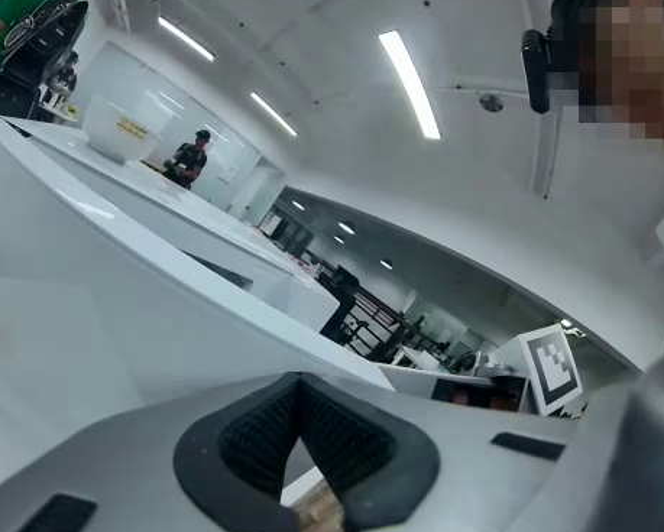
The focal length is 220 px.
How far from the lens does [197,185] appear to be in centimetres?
416.7

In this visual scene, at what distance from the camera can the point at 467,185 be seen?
9.563 ft

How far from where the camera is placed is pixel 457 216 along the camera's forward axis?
2.940 meters

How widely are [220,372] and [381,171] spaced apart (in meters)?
4.241

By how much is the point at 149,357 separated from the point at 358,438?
0.104 metres

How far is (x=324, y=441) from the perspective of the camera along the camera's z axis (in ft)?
0.269

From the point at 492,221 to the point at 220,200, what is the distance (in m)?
5.286

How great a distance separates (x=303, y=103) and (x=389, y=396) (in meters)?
5.490

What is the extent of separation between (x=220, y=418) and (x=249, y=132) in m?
5.709

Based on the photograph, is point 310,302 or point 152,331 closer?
point 152,331

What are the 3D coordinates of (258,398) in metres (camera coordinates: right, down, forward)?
(-0.029, 0.056, 0.079)

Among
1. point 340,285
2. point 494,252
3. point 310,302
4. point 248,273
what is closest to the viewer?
point 248,273

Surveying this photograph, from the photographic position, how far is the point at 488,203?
2.719 m

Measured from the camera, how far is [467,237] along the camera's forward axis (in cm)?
280.6

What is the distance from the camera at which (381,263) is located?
16.188 feet

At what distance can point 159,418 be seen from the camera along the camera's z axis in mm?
55

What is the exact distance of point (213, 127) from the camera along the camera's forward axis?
387.0 cm

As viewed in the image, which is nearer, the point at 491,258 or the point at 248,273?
the point at 248,273

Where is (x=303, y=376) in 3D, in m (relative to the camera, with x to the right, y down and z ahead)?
(-0.013, 0.054, 0.099)

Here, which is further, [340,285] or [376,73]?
[376,73]

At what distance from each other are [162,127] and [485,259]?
605.8 centimetres

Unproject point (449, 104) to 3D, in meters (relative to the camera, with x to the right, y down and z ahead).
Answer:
(1.588, -2.069, 2.353)

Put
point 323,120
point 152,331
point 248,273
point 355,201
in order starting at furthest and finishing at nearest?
1. point 323,120
2. point 355,201
3. point 248,273
4. point 152,331
